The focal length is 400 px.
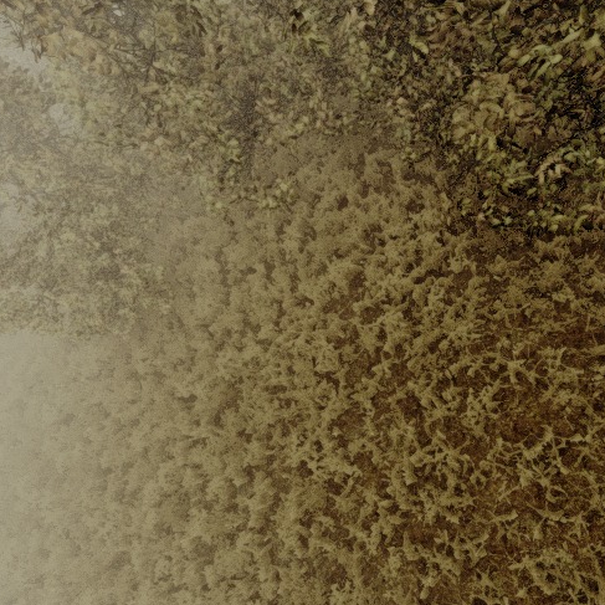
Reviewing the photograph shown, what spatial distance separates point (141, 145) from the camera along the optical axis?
6.50 meters

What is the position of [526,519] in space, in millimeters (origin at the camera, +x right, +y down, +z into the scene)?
(3056, 2969, 5227)

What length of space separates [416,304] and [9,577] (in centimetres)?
1227

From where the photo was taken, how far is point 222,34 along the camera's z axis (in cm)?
544

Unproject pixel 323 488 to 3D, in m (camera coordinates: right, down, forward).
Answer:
(0.38, 3.28, 6.88)

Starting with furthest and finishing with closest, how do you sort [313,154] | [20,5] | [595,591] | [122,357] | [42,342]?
[42,342] > [122,357] > [313,154] > [595,591] > [20,5]

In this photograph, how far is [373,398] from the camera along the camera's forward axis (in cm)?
693

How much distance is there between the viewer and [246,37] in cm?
668

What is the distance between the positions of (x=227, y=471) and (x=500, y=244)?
6398 mm

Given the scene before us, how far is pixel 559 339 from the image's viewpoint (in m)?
5.71

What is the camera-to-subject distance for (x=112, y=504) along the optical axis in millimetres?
8759

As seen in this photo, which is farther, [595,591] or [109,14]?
[109,14]

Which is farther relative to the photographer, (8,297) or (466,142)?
(8,297)

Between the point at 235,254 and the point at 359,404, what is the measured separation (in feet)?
15.2

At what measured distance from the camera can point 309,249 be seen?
27.1 feet

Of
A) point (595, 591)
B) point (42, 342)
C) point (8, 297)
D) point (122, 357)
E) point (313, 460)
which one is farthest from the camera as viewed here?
point (42, 342)

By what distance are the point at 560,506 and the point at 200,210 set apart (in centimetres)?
1020

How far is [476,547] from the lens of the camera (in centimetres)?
537

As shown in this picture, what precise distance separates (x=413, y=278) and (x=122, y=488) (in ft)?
27.1

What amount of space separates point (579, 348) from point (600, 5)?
4.12 metres

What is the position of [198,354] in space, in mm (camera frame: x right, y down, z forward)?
(-2267, 1149, 8758)

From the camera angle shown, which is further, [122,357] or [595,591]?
[122,357]

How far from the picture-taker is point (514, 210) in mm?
6146
